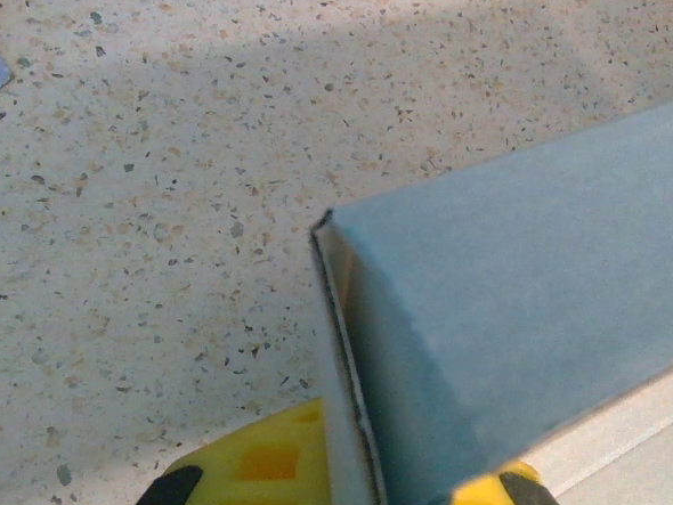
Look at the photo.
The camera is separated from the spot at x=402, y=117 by 16.7cm.
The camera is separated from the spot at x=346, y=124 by 16.2cm.
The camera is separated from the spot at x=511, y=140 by 17.7cm.
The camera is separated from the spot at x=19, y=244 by 13.1cm.
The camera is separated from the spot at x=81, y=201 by 13.7cm.
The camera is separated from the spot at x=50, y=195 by 13.5cm.
